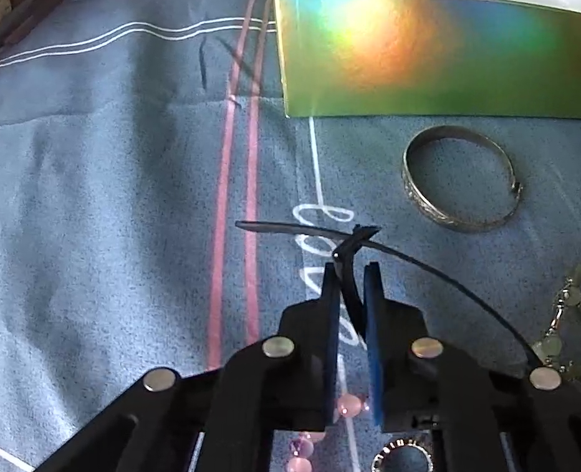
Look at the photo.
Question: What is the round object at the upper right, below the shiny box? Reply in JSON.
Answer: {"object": "metal bangle"}

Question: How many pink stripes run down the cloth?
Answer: There are two pink stripes running down the cloth.

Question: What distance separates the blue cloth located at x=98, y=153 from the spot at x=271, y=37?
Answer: 144 millimetres

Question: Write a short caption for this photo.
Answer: A black gripper holds a thin dark strip above a blue cloth with jewellery and a shiny box on it.

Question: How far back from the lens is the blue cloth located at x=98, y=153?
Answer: 201 millimetres

